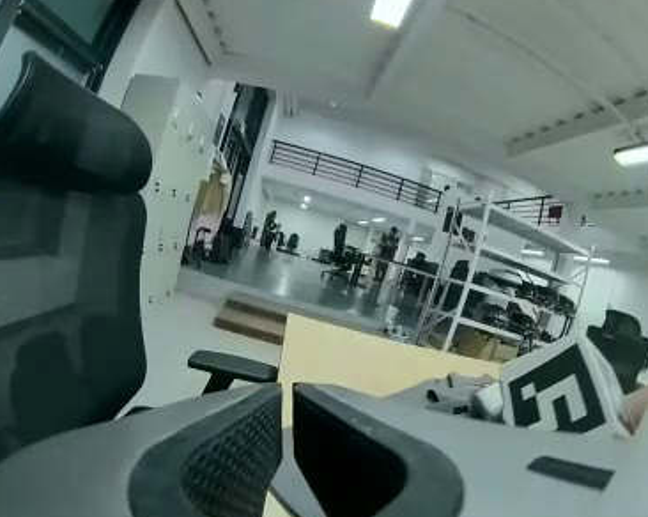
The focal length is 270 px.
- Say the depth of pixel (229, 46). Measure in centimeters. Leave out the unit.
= 242.0
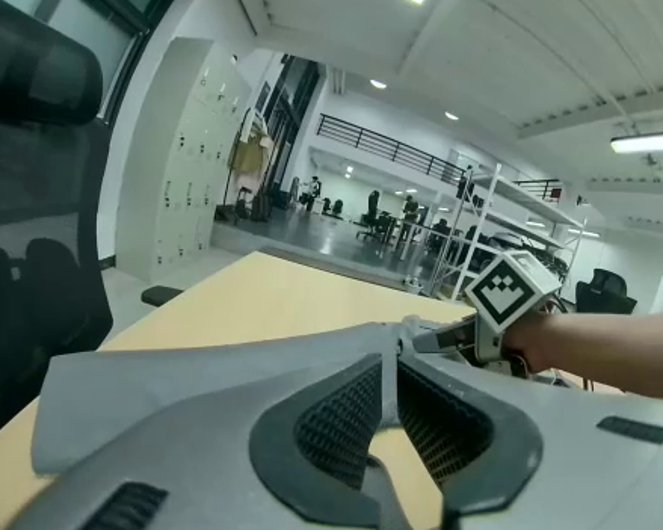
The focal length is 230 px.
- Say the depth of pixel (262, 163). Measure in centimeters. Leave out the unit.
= 336.4
